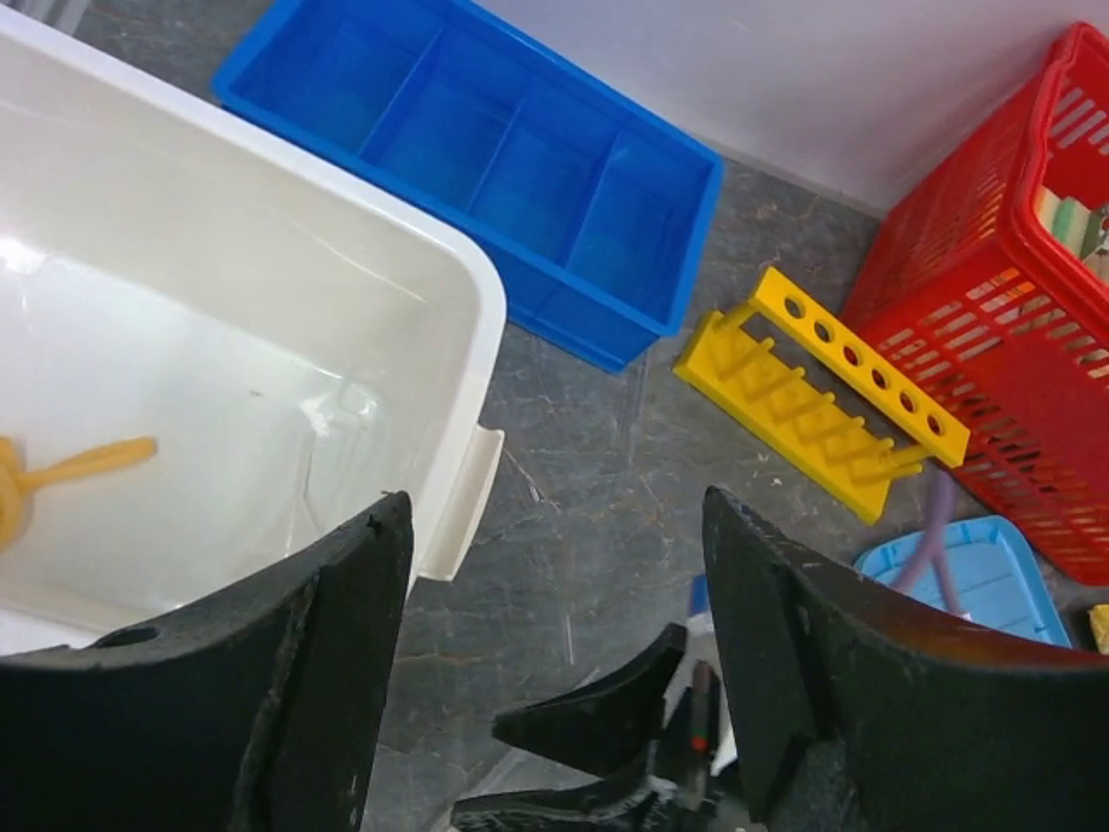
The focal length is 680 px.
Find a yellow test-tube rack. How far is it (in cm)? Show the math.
Pixel: (733, 368)
Edge pixels: (714, 311), (911, 475)
Apparent span = sqrt((911 - 714)**2 + (475 - 311)**2) = 256 px
Real span ~ 22.7 cm
Distance from the camera = focal length * real span / apparent span = 680 * 22.7 / 256 = 60.3 cm
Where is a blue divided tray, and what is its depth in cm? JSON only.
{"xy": [425, 96], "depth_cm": 57.5}
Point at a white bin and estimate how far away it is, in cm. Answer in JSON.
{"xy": [217, 295], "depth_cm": 42.8}
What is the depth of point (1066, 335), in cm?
48.7
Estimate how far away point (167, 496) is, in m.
0.406
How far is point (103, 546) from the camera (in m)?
0.385
